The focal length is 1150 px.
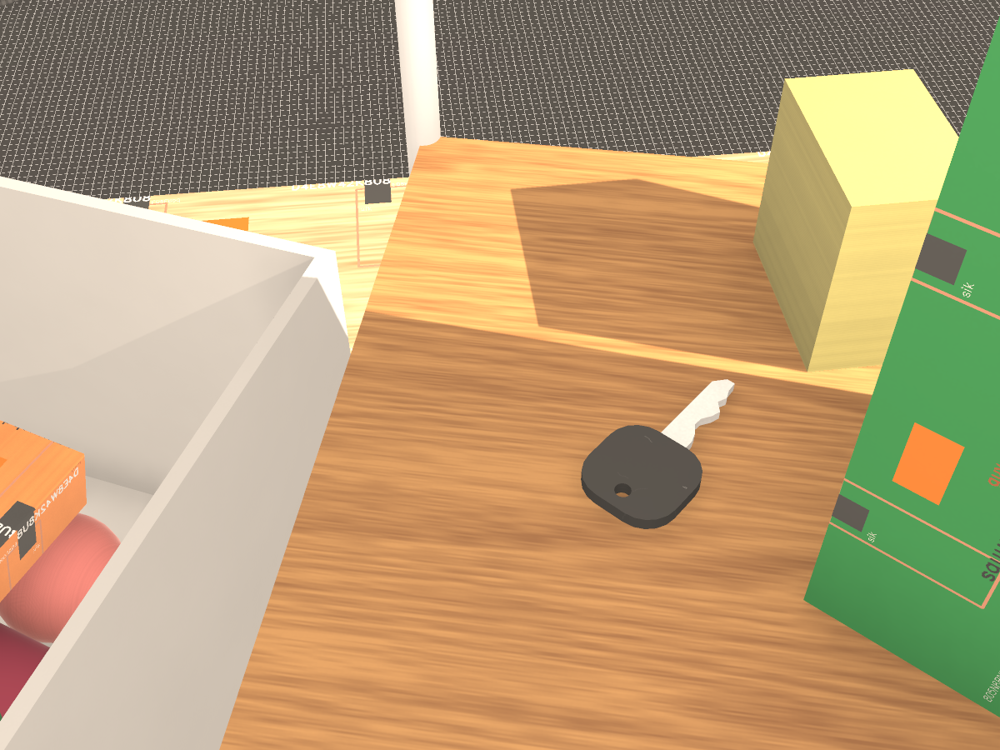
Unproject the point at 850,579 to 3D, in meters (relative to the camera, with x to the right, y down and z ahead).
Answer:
(0.071, 0.042, 0.235)

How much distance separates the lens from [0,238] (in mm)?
539

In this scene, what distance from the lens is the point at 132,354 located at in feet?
1.87

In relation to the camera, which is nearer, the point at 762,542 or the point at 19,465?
the point at 762,542

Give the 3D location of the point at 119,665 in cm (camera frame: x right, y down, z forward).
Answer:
(-12.7, 9.7, 38.5)

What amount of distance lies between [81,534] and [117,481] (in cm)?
9.8

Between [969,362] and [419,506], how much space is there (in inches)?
5.14

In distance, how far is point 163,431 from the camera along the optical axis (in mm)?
613

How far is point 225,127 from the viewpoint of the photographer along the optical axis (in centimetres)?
219.3

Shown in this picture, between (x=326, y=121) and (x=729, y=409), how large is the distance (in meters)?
2.02

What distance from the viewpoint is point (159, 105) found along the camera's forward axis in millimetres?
2245

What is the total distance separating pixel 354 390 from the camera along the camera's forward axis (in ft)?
0.96

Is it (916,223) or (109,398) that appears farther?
(109,398)

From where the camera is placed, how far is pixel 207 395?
57.5 cm

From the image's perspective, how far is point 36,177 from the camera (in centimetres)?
209.0

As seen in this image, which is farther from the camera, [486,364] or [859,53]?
[859,53]

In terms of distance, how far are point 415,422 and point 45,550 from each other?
34.5cm

